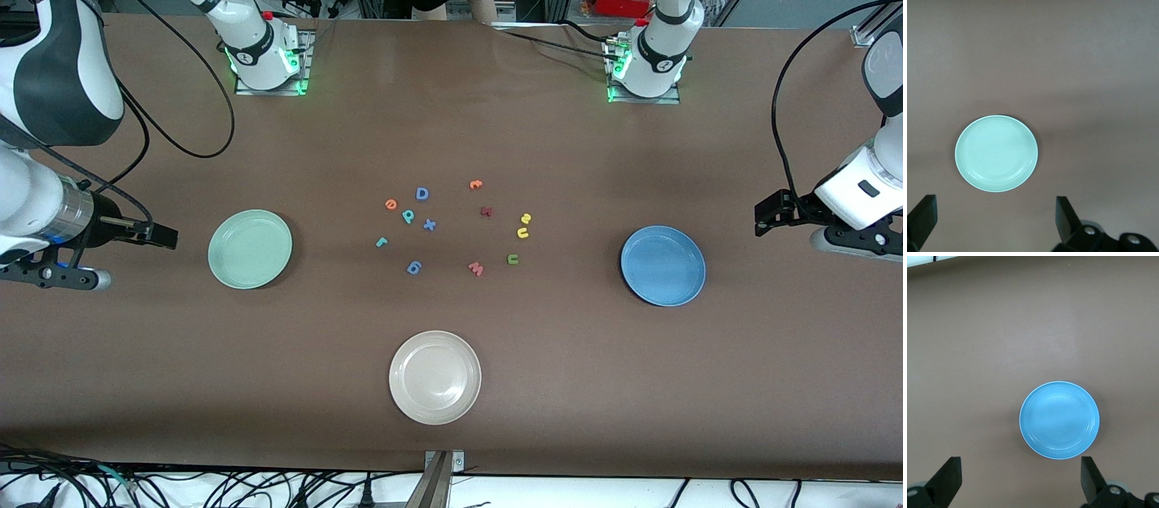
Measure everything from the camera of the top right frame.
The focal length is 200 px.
the green plate at pixel (996, 153) fingertip range ... 34 cm
